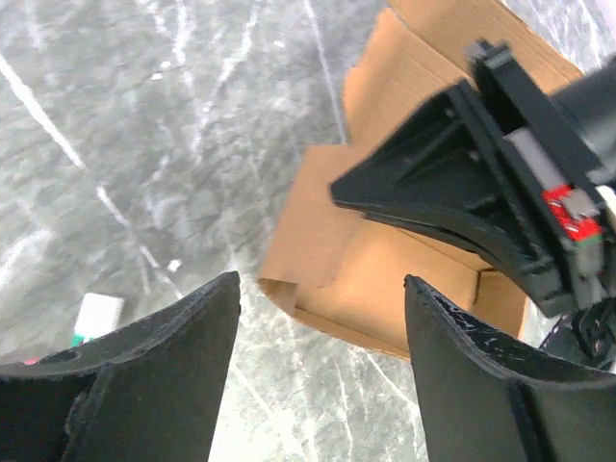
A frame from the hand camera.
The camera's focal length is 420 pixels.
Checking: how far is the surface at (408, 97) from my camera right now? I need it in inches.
9.8 in
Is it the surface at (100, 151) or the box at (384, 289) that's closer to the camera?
the surface at (100, 151)
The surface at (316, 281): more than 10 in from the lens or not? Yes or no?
no
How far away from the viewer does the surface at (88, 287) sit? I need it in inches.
9.6 in
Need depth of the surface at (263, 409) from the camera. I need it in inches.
10.7 in
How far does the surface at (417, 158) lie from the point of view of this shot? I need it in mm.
185 mm
